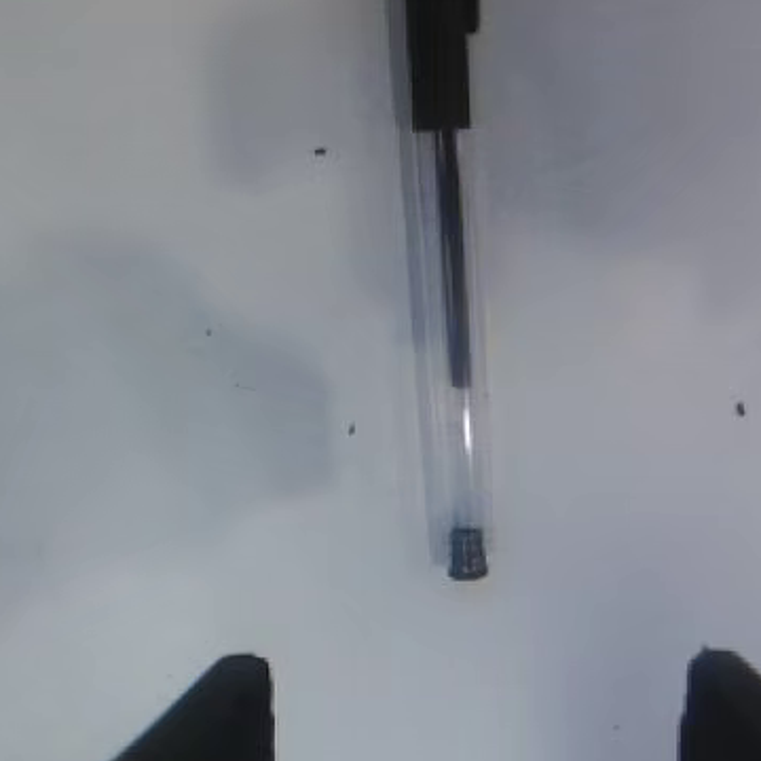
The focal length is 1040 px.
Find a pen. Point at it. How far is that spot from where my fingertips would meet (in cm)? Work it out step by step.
Where the fingertips would meet: pixel (479, 728), depth ≈ 12.0 cm
Pen: pixel (432, 64), depth ≈ 18.1 cm
Forward = object depth - fingertip depth = 18.1 - 12.0 = 6.1 cm
Right of the fingertips ≈ -0.7 cm
Down from the fingertips ≈ -9.9 cm
Straight-line distance = sqrt(forward^2 + right^2 + down^2) = sqrt(6.1^2 + (-0.7)^2 + (-9.9)^2) = 11.6 cm
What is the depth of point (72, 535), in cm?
19.5
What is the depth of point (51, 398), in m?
0.19
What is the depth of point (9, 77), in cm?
17.8
